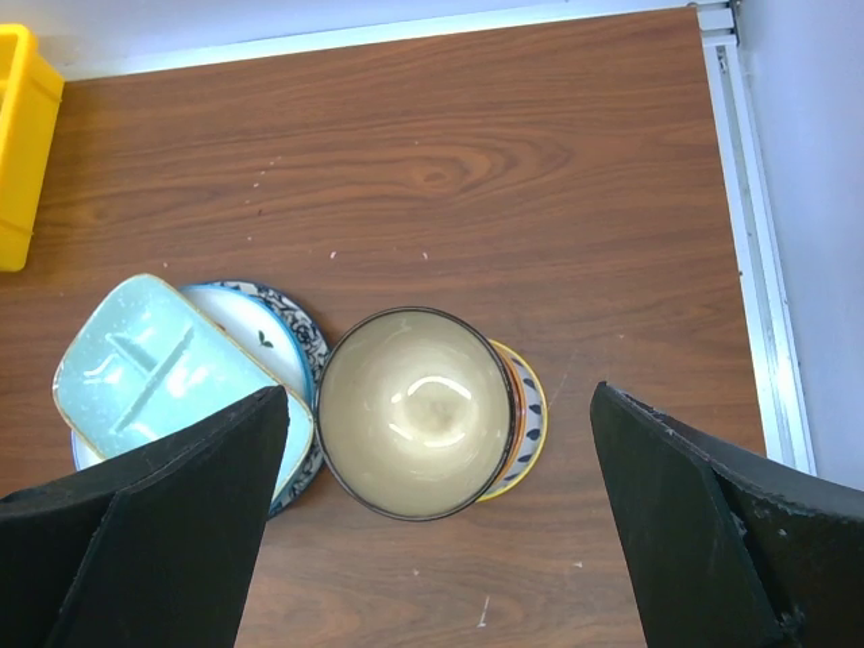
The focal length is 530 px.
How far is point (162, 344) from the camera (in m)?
0.442
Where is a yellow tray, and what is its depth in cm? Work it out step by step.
Location: (31, 87)
Edges: (31, 34), (31, 232)
Apparent span = 232 - 34 = 198 px
Actual span ≈ 19.0 cm
Distance from the camera = focal length * actual span / apparent span = 530 * 19.0 / 198 = 50.9 cm
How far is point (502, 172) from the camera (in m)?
0.487
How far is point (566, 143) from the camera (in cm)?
48.5
